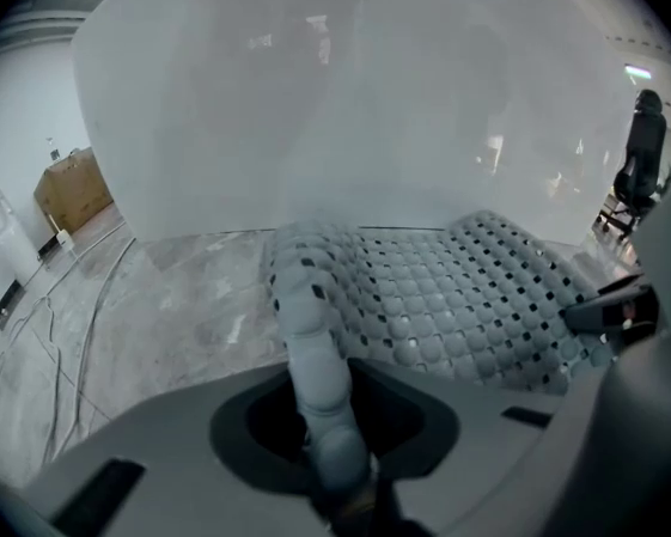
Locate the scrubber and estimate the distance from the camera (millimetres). scrubber not visible
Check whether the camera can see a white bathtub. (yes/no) yes
